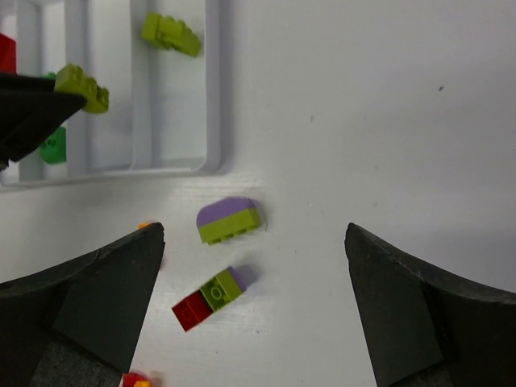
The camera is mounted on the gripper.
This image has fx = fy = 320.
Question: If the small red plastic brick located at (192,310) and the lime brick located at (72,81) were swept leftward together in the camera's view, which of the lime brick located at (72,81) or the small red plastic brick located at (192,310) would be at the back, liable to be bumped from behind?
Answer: the small red plastic brick

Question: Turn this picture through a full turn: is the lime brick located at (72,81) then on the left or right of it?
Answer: left

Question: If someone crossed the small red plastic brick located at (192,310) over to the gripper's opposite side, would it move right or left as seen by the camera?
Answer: right

